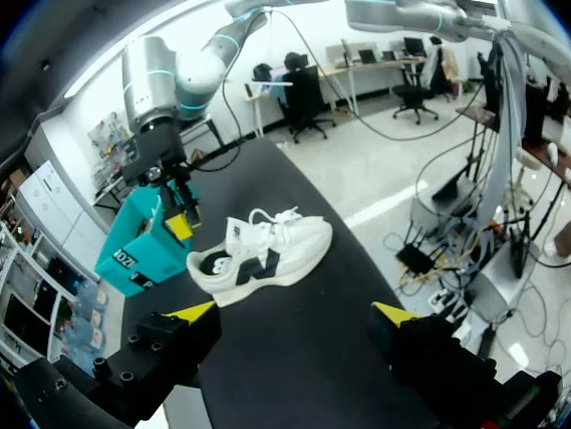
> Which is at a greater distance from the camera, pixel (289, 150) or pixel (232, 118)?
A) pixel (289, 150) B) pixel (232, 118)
B) pixel (232, 118)
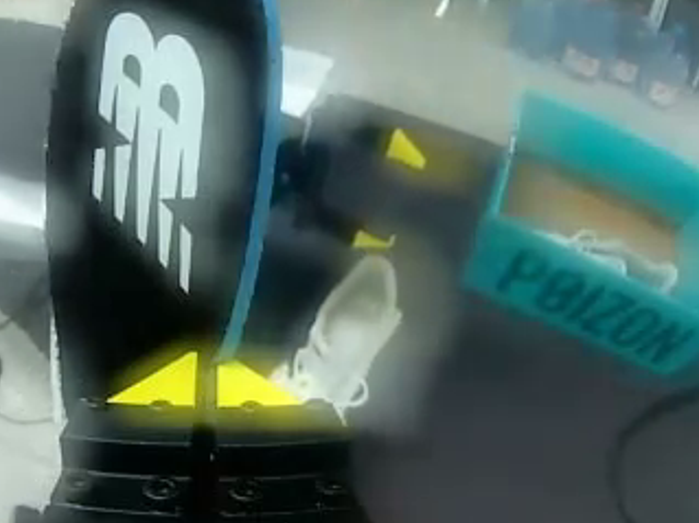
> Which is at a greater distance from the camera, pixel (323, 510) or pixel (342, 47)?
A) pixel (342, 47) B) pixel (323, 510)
A) pixel (342, 47)
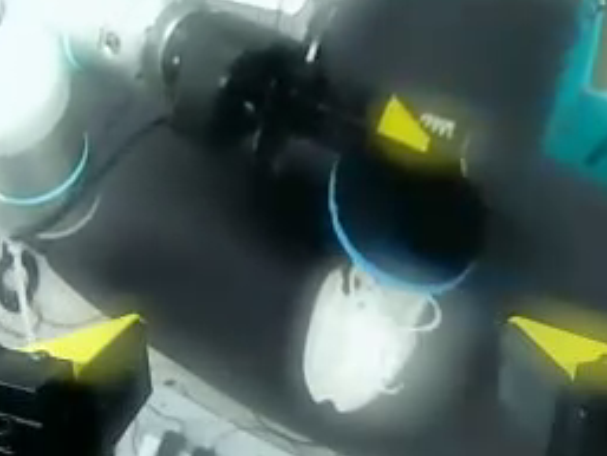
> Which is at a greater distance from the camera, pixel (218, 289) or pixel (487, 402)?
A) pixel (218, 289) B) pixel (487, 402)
A) pixel (218, 289)
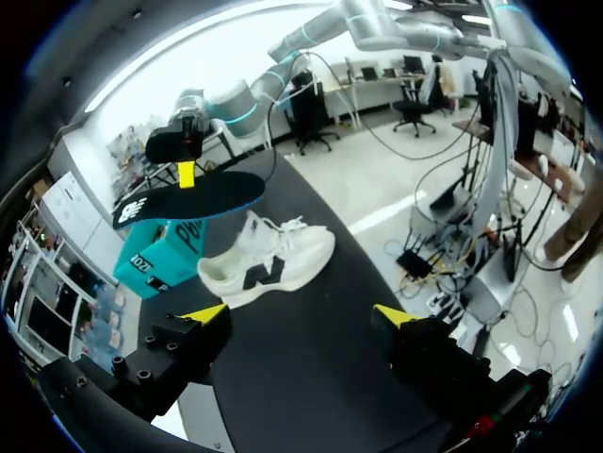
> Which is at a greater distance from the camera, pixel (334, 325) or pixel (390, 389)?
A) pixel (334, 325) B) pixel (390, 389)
A) pixel (334, 325)
